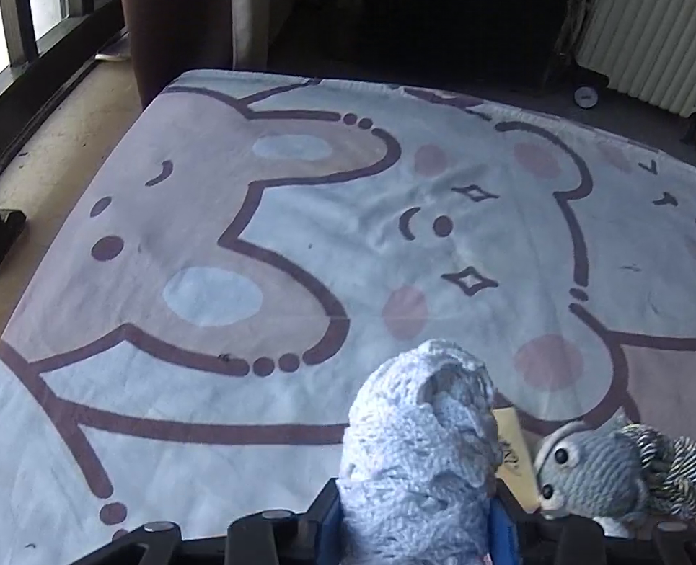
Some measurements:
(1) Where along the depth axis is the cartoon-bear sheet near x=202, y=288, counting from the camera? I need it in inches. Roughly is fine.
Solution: 13 inches
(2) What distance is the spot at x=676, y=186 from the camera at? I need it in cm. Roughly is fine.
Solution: 48 centimetres
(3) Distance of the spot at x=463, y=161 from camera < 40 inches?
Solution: Yes
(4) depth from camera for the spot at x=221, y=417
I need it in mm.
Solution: 272 millimetres
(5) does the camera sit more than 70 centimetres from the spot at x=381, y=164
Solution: No
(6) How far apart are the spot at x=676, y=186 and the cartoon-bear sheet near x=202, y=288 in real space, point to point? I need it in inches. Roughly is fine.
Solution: 18 inches
